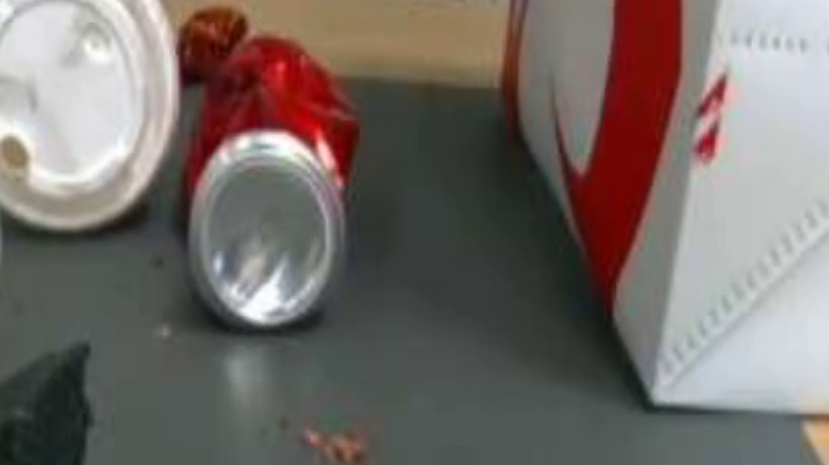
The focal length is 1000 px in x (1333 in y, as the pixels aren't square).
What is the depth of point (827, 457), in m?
0.33
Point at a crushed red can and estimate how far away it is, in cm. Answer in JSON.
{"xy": [276, 135], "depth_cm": 34.5}
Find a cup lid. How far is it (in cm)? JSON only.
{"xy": [268, 223], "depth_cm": 35.2}
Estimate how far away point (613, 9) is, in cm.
36.4
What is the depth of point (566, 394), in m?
0.34
